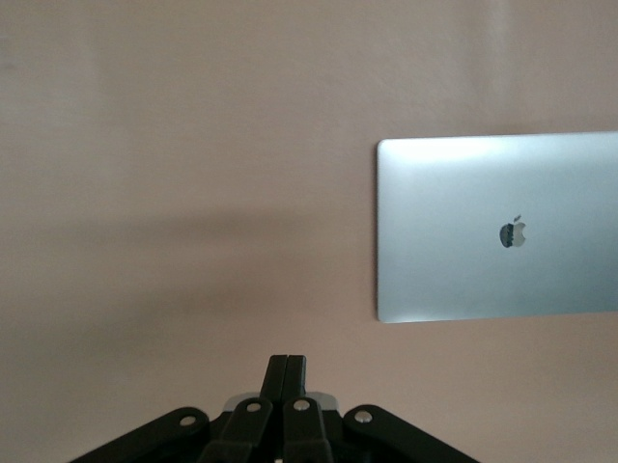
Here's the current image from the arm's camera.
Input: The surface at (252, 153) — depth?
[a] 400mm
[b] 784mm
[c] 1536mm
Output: [a]
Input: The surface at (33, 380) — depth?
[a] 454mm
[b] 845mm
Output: [a]
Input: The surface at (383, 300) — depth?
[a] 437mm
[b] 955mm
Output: [a]
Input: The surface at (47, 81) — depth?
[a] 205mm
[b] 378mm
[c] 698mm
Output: [b]
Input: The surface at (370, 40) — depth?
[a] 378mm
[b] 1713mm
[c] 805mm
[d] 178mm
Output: [a]
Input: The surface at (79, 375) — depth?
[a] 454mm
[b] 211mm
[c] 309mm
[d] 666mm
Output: [a]
